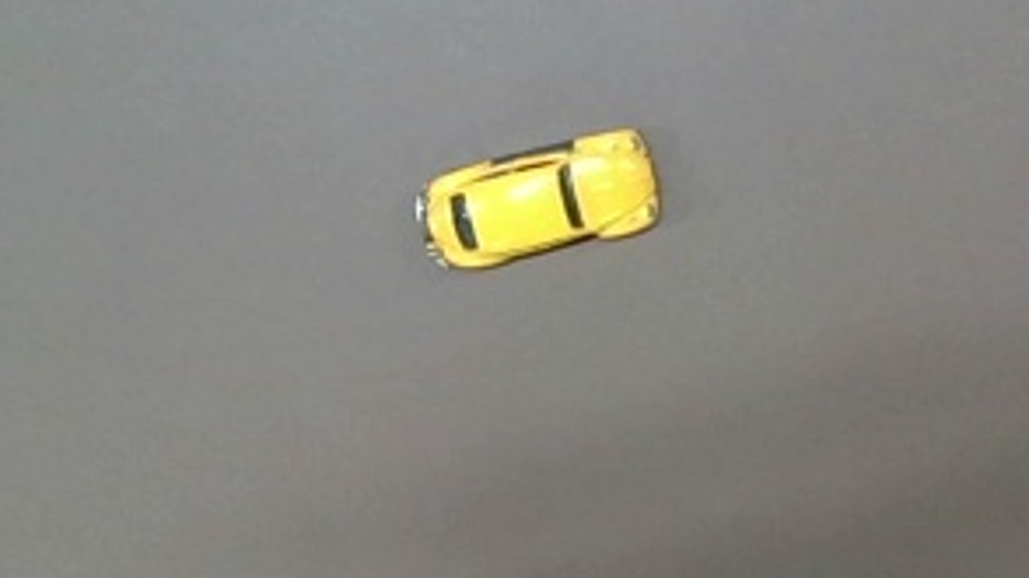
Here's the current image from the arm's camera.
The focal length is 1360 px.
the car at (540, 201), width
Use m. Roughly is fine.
0.04 m
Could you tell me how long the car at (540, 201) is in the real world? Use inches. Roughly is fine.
4 in
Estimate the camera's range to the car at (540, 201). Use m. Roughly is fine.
0.61 m
